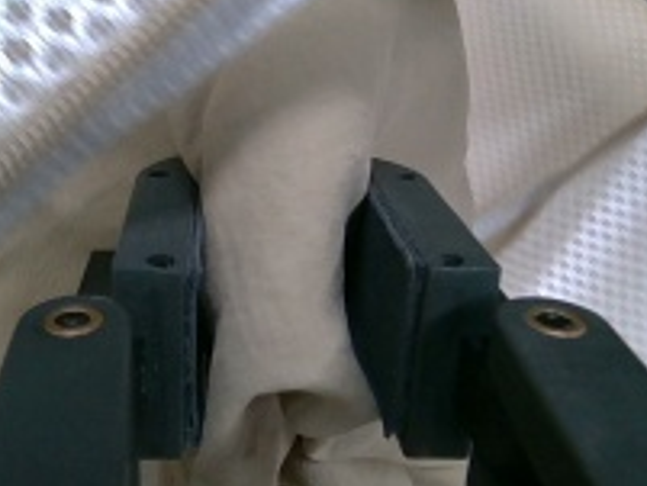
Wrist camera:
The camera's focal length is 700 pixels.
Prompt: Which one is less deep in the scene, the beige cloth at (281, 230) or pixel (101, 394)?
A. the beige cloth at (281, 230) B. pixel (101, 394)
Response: B.

